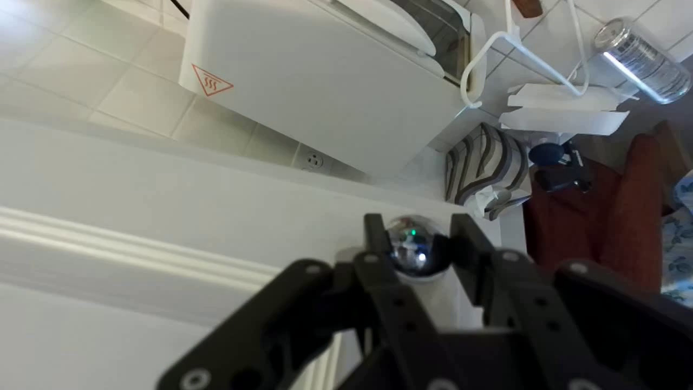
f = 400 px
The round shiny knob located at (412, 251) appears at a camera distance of 0.173 m.
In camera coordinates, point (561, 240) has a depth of 1.489 m.
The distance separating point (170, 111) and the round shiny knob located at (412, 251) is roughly 0.608 m.
